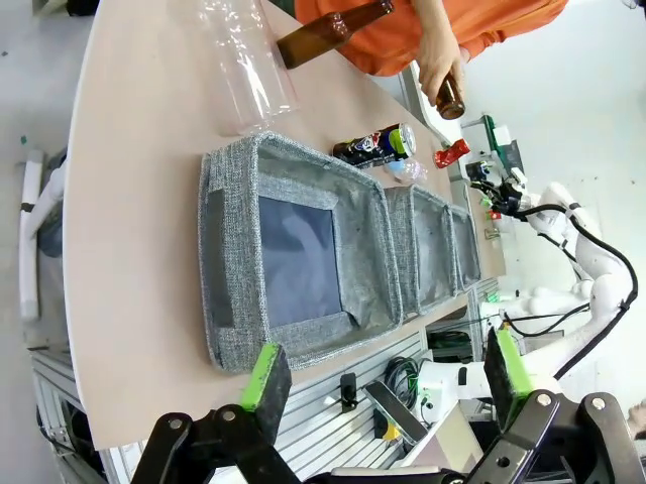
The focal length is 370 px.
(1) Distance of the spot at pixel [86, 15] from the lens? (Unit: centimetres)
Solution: approx. 103.2 cm
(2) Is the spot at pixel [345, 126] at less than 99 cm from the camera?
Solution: yep
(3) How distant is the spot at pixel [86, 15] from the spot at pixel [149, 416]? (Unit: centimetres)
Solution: approx. 154.6 cm
